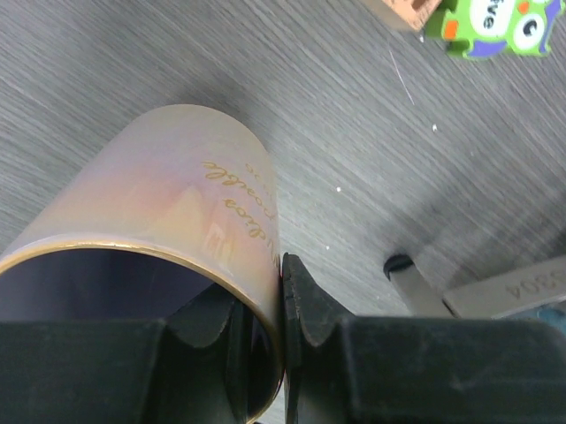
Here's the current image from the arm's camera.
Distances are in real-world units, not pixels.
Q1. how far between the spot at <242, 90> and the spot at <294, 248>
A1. 115 mm

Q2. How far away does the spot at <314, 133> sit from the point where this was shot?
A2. 239 mm

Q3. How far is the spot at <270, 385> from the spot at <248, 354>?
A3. 11 mm

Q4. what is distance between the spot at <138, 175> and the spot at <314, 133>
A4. 152 mm

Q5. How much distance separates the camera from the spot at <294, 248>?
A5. 274 mm

